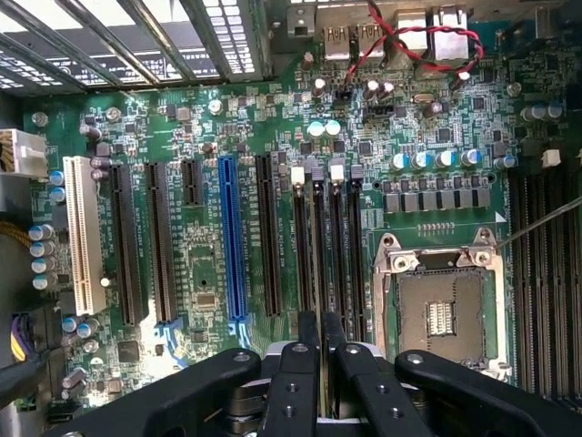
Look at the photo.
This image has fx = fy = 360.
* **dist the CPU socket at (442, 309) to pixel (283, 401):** 6.2 inches
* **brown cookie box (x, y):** Brown cookie box not visible
